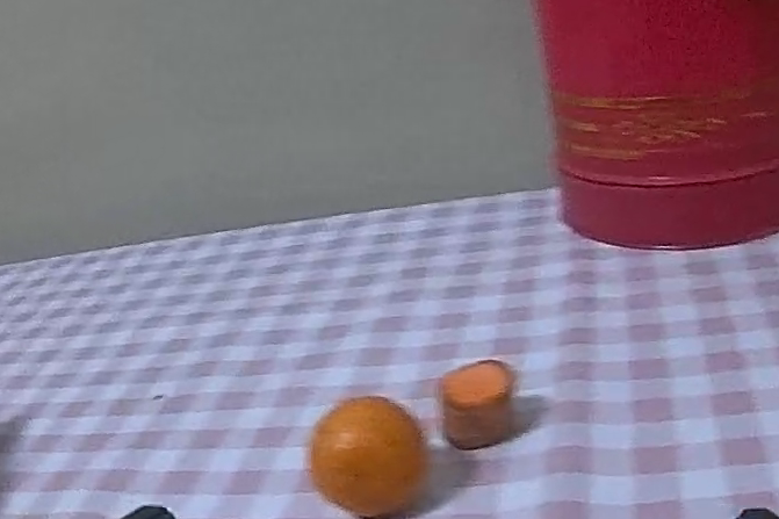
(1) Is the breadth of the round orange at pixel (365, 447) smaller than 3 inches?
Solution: Yes
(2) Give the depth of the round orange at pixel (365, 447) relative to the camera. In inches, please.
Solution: 10.2 inches
